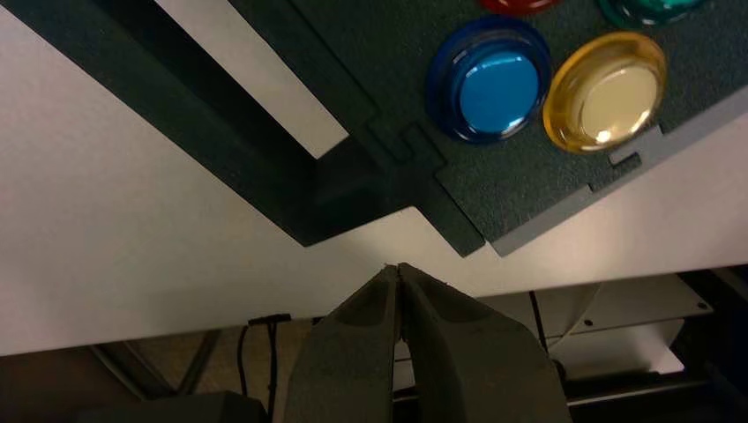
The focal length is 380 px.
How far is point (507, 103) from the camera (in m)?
0.100
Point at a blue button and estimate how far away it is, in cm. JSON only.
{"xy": [499, 83], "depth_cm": 9.6}
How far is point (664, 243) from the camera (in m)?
0.272
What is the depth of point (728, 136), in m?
0.225
